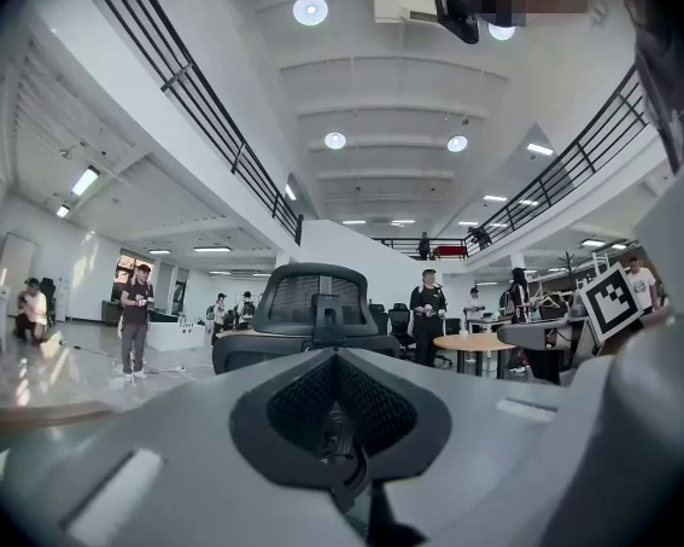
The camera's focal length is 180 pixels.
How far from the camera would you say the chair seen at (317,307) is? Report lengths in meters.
~0.387 m.
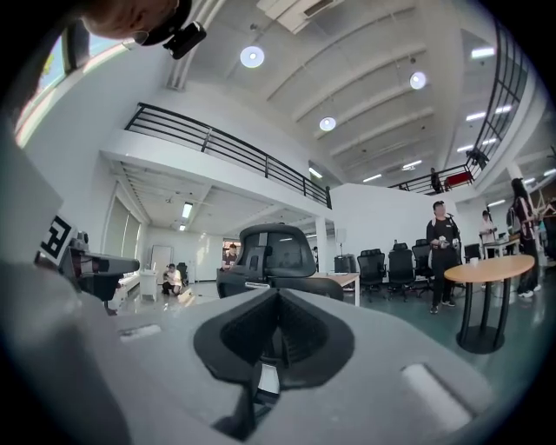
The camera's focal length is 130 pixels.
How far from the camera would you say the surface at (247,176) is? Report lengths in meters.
~2.296 m.
